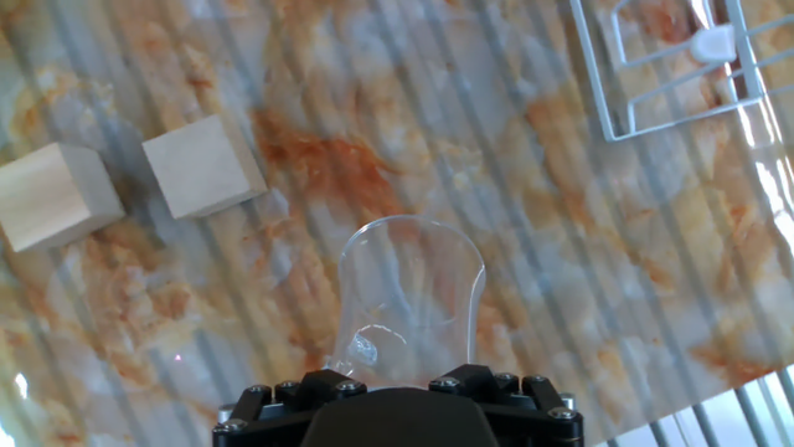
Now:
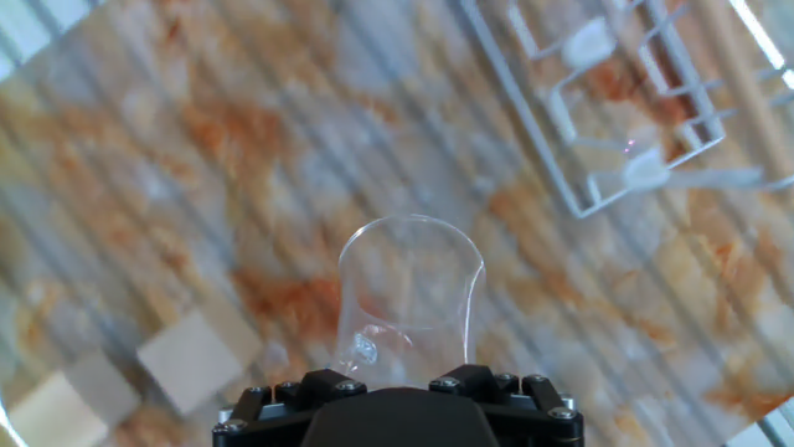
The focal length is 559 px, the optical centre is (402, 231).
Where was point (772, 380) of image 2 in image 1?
[757, 351]
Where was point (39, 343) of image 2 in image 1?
[37, 136]
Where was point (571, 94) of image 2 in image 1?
[627, 24]
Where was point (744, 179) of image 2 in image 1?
[772, 147]
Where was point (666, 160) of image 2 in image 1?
[703, 109]
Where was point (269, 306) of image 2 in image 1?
[285, 156]
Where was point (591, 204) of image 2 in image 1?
[625, 132]
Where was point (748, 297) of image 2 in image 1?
[753, 263]
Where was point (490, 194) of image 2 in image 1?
[530, 100]
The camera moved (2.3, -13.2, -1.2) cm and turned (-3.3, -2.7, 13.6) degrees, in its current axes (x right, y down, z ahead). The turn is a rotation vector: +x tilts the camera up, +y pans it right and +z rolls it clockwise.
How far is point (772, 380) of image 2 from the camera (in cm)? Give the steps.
Match in image 1: (757, 351)
Lens distortion: small
Without the rotation = (757, 351) rotated by (3.3, 2.7, -13.6) degrees = (808, 230)
Shift in y = 230 − 380 = -150 px
Pixels from centre = 230 − 231 = -1 px
Depth = (focal length × move down − pixels from centre × move ahead) ÷ shift = (559 × (-13.2) − (-1) × (-1.2)) ÷ (-150) = (-7378.8 − 1.2) ÷ (-150) = -7380 ÷ (-150) = 49.2 cm
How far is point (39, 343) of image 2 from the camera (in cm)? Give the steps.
Match in image 1: (37, 136)
Lens distortion: small
Without the rotation = (37, 136) rotated by (3.3, 2.7, -13.6) degrees = (56, 190)
Shift in y = 190 − 343 = -153 px
Pixels from centre = 190 − 231 = -41 px
Depth = (focal length × move down − pixels from centre × move ahead) ÷ shift = (559 × (-13.2) − (-41) × (-1.2)) ÷ (-153) = (-7378.8 − 49.2) ÷ (-153) = -7428 ÷ (-153) = 48.5 cm
